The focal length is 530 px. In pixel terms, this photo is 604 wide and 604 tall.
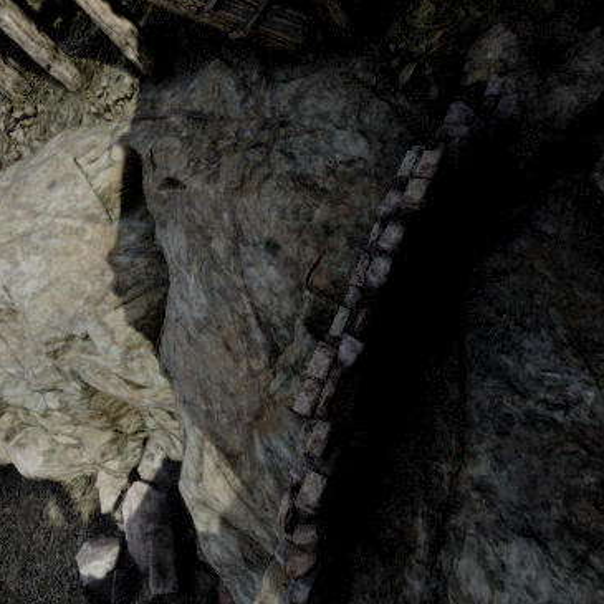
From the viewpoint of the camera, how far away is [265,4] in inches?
223

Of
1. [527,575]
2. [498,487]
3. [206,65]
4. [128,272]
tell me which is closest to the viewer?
[527,575]

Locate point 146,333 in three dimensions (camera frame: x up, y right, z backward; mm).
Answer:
(-471, -2366, -7792)

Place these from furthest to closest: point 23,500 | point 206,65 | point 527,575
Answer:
1. point 23,500
2. point 206,65
3. point 527,575

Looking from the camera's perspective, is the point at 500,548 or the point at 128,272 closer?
the point at 500,548

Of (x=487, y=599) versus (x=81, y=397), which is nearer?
(x=487, y=599)

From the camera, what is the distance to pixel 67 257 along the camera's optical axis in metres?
8.17

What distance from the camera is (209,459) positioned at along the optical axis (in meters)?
5.69

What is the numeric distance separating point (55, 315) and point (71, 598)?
747 cm

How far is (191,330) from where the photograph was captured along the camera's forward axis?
5936 millimetres

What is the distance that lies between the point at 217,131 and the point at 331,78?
4.91 feet

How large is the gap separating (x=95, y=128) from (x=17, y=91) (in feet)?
11.1

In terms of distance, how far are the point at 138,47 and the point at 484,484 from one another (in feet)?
22.5

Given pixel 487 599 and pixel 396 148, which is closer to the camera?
pixel 487 599

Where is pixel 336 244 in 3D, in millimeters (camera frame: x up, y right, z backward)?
(481, 267, -4426)

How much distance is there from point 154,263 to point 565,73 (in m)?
5.57

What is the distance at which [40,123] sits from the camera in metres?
9.28

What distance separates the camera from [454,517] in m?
3.15

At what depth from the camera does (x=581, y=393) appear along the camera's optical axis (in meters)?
3.06

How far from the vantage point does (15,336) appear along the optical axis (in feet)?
30.3

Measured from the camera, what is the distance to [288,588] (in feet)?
10.2

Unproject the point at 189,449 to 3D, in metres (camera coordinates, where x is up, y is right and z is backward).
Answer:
(-1.68, -1.31, -5.96)

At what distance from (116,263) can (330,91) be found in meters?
4.23
